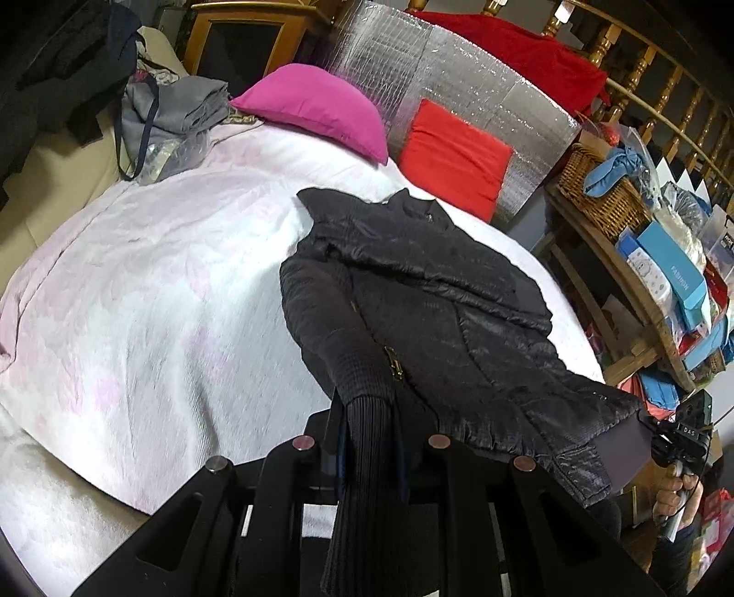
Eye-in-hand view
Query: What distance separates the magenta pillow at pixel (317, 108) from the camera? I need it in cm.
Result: The magenta pillow at pixel (317, 108) sits about 47.7 cm away.
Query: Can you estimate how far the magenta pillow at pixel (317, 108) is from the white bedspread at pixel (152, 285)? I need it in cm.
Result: Roughly 48.7 cm in a straight line.
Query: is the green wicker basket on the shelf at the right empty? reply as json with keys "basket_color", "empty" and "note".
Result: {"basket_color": "brown", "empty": false, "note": "the wicker basket is brown, not green, and has things in it"}
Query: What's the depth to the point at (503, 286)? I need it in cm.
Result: Maybe 45.0 cm.
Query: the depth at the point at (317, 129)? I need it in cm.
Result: 51.8 cm from the camera.
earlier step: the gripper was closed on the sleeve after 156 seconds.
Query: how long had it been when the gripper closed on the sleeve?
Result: 156 seconds
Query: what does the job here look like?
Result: folding or arranging a jacket
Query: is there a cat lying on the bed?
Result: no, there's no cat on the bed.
